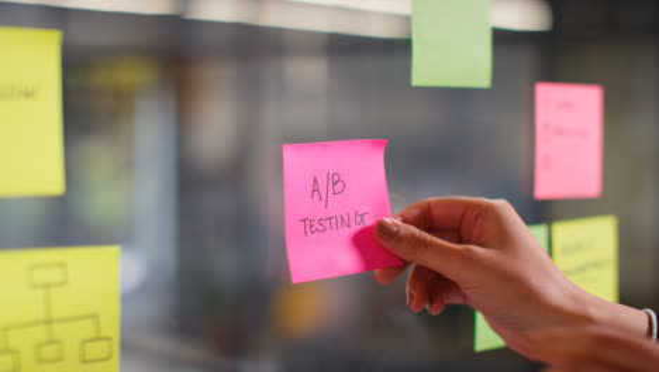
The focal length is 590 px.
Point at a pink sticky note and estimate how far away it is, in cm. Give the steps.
Location: (334, 207)
Endpoints: (331, 276), (340, 141)
Apparent size = √((340 - 331)² + (276 - 141)²) = 135 px
Physical size ≈ 7.5 cm
Distance from the camera = focal length × physical size / apparent size = 590 × 7.5 / 135 = 32.8 cm
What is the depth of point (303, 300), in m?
0.37
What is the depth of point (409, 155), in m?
0.38
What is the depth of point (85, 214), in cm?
30.6
